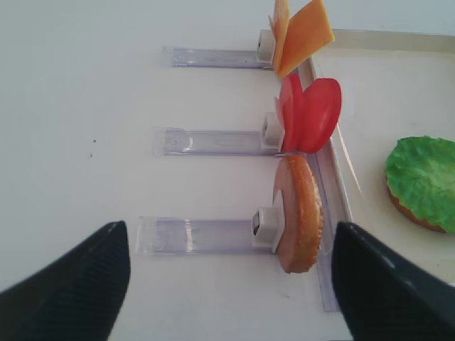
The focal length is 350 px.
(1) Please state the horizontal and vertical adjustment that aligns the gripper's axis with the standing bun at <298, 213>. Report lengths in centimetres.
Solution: 5 cm to the right, 6 cm down
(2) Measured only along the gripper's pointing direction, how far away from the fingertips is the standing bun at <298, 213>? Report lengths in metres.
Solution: About 0.11 m
